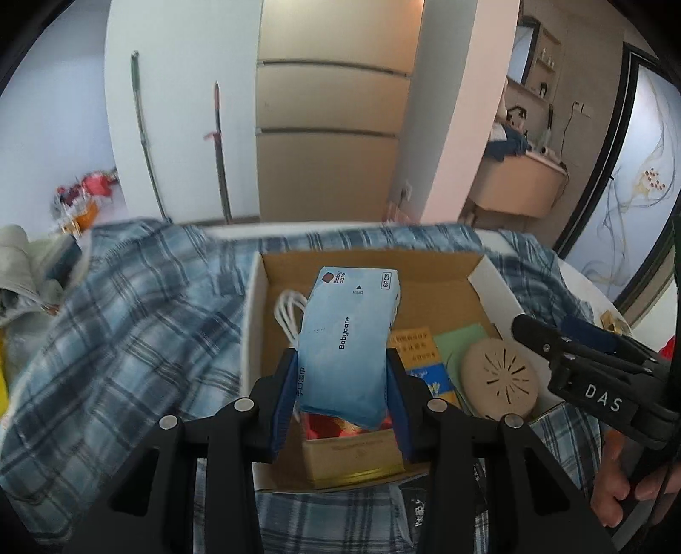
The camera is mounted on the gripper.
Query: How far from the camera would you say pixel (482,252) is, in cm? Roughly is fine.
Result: 32 cm.
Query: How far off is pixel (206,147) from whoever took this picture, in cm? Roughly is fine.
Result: 112 cm.
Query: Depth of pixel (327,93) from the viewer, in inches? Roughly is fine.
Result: 27 in.
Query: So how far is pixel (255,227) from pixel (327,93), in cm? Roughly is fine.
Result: 67 cm.
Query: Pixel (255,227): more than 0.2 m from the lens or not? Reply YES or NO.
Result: YES.
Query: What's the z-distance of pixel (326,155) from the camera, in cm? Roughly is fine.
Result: 86 cm.
